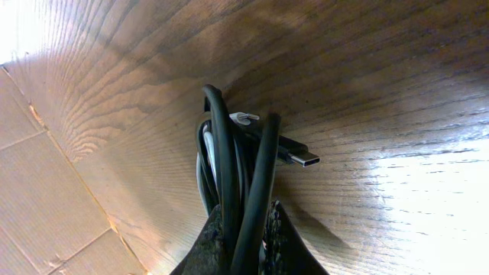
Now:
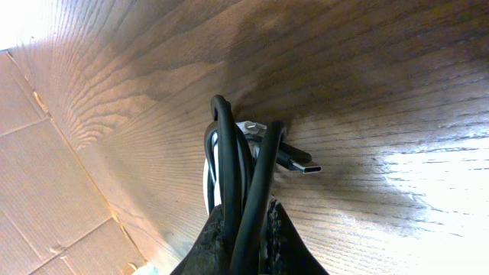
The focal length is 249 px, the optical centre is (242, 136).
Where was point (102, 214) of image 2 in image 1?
[100, 225]
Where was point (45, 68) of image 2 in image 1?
[40, 82]
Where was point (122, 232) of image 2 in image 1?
[121, 243]
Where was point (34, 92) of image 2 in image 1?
[30, 106]
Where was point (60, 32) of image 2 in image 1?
[54, 48]
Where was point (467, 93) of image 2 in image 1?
[416, 104]
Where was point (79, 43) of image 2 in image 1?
[72, 58]
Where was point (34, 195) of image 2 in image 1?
[32, 208]
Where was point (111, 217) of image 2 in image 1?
[110, 228]
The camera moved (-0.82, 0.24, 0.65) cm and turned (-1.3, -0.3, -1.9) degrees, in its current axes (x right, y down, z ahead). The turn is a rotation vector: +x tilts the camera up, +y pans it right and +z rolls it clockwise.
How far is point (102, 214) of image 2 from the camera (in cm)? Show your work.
Match in image 1: (100, 225)
Lens distortion: small
Corrected for the turn = (100, 225) rotated by (1.3, 0.3, 1.9) degrees = (100, 214)
Parallax in x = 100 - 102 = -2 px, too small to triangulate
Depth by eye ≈ 81.1 cm
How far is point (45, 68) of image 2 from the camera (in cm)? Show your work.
Match in image 1: (40, 82)
Lens distortion: small
Corrected for the turn = (40, 82) rotated by (1.3, 0.3, 1.9) degrees = (43, 70)
Parallax in x = 43 - 45 = -2 px, too small to triangulate
Depth by eye ≈ 45.8 cm
